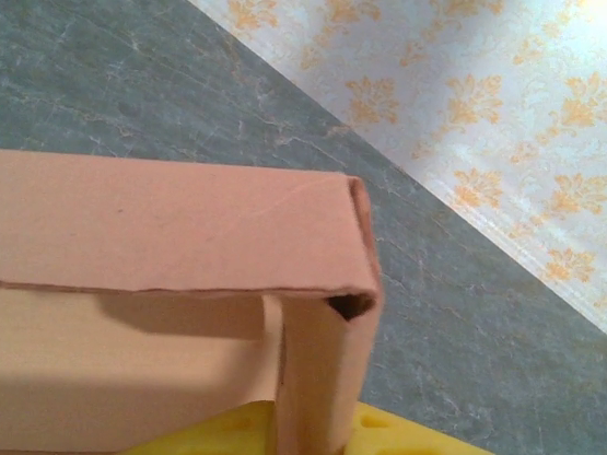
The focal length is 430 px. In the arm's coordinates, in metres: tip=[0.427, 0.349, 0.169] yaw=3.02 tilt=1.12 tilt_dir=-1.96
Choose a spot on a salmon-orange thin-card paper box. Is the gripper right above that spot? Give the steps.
Salmon-orange thin-card paper box: at (102, 284)
Spot straight below the gripper: (306, 419)
Error right in the image ≈ -0.047 m
Error up in the image ≈ 0.004 m
Image right, in the arm's axes = (cos(yaw), sin(yaw)) = (cos(3.02), sin(3.02)) = (-0.993, 0.121)
Image up, in the arm's axes = (-sin(yaw), cos(yaw)) = (-0.121, -0.993)
Move = error right × image right + error up × image up = -0.047 × (-0.993, 0.121) + 0.004 × (-0.121, -0.993) = (0.046, -0.010) m
Target = tip + move = (0.427, 0.349) + (0.046, -0.010) = (0.473, 0.339) m
Length of the move = √(0.046² + (-0.010)²) = 0.047 m
Lined up (within 0.02 m)? 0.047 ≥ 0.02, so no
